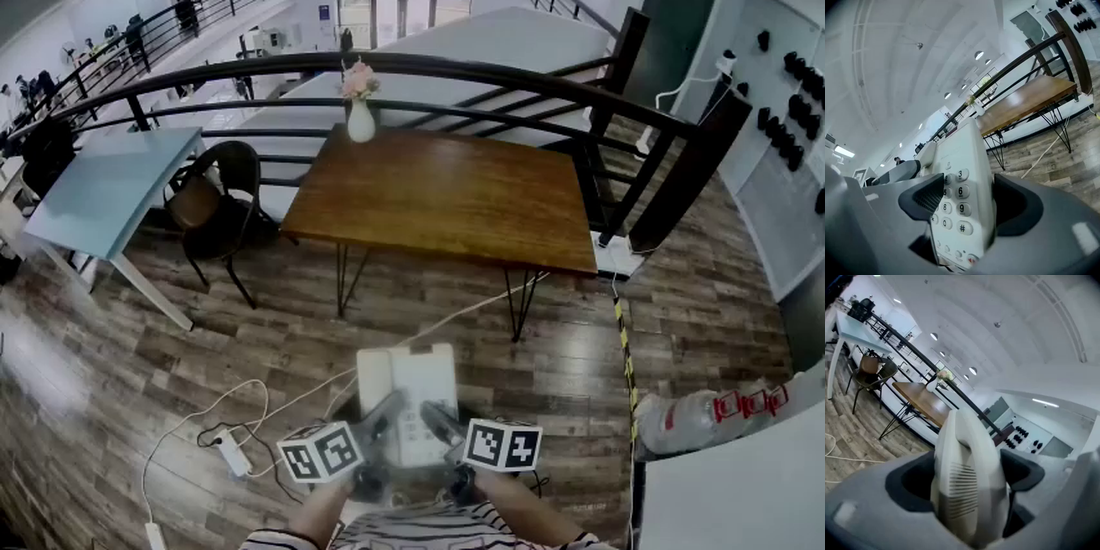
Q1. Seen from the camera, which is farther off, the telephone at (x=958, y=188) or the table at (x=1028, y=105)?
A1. table

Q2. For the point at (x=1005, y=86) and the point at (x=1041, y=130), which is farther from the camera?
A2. point at (x=1005, y=86)

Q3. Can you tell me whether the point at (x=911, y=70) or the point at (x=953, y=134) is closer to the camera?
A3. point at (x=953, y=134)

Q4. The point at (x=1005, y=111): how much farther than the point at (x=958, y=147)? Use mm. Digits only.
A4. 597

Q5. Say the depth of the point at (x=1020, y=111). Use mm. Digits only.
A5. 511

